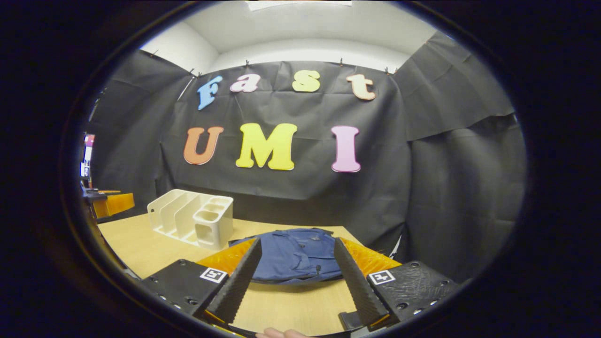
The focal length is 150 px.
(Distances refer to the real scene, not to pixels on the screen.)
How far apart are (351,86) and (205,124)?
3.408 ft

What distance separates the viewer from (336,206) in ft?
2.72

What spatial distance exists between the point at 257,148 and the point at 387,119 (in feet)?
2.69

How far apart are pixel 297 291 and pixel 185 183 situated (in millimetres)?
942

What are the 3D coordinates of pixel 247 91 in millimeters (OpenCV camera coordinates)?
(-349, -723, 864)

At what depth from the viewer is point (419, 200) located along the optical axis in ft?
2.11

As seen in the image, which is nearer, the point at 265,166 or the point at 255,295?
the point at 255,295

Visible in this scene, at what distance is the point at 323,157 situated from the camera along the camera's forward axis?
0.81 metres

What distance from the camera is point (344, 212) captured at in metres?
0.84

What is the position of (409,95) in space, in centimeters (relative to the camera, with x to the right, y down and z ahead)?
(71.4, -63.9, 63.5)

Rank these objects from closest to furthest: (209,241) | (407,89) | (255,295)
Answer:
1. (255,295)
2. (209,241)
3. (407,89)

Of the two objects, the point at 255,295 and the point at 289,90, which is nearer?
the point at 255,295

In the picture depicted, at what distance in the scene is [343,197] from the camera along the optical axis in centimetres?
81.9

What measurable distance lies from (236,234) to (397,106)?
1267 millimetres

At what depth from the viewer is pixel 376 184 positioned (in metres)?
0.80

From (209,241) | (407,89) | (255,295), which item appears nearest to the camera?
(255,295)

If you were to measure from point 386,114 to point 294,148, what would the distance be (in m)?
0.64

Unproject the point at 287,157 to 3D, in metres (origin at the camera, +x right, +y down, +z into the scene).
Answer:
(-0.054, -0.156, 0.829)

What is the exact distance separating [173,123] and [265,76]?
790 mm

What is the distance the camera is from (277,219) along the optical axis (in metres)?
0.84

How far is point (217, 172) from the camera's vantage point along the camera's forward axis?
83.6 cm

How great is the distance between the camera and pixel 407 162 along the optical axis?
2.388 feet

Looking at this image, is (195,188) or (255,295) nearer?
(255,295)
